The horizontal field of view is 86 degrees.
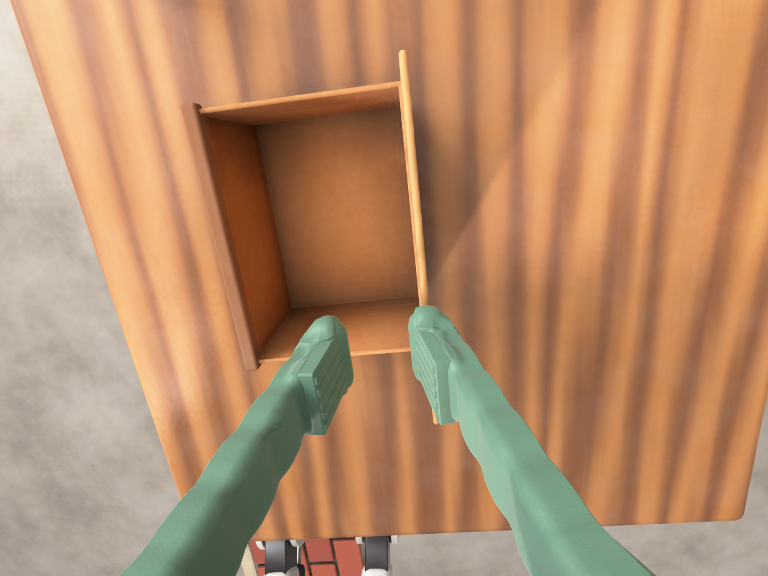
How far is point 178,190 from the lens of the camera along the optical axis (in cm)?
34.3

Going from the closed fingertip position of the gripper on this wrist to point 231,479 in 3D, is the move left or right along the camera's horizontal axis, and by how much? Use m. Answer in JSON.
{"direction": "left", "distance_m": 0.035}

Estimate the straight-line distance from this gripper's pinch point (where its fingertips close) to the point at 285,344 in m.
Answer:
0.140

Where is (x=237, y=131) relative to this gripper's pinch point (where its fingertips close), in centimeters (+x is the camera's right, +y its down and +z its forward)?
(-10.0, -13.3, 11.0)

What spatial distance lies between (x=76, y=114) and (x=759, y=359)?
0.613 m

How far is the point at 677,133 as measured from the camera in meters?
0.310

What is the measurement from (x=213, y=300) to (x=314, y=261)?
0.103 meters

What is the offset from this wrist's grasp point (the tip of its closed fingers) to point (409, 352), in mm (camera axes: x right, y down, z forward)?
(25, 35, 205)

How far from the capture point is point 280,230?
1.137 ft

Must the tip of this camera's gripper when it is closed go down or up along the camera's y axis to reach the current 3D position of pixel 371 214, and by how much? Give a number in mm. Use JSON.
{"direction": "up", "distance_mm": 85}

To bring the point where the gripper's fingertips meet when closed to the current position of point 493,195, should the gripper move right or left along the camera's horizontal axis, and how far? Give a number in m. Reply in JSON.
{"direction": "right", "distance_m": 0.090}

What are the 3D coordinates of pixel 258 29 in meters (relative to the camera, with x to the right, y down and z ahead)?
(-0.092, -0.190, 0.303)

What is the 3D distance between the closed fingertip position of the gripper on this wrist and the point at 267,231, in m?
0.189

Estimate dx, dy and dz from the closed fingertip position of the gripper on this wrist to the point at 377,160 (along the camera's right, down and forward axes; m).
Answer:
(-0.004, -0.126, 0.150)

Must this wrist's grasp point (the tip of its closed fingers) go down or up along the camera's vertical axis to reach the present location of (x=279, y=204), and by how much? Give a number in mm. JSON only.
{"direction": "up", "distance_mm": 94}

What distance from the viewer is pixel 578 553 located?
7.1 centimetres

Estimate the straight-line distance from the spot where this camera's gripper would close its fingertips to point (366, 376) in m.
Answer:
0.224

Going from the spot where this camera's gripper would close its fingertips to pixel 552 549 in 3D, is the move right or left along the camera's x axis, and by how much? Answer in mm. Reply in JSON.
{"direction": "right", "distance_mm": 32}

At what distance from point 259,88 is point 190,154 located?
0.078 m

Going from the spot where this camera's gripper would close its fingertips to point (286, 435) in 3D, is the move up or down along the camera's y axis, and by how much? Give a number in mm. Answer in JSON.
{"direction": "down", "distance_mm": 20}
